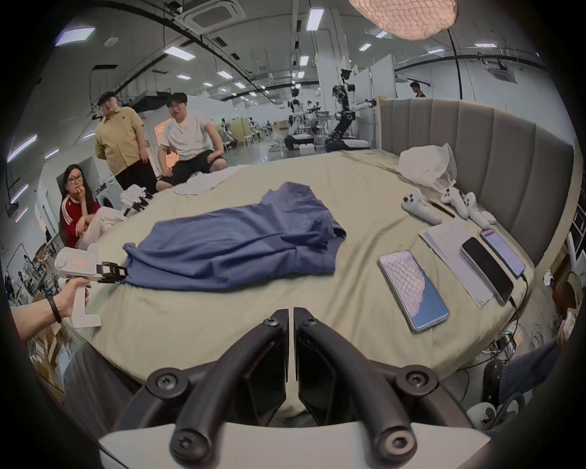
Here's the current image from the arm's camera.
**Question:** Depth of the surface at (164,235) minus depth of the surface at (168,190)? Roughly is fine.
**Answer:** -590 mm

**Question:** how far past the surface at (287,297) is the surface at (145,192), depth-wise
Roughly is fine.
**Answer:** 721 mm

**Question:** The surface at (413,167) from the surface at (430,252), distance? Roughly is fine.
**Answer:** 422 mm

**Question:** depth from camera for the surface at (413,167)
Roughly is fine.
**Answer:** 524 mm

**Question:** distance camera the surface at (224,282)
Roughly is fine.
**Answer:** 292 mm

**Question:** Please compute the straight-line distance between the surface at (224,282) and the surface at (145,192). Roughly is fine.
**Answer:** 1282 mm

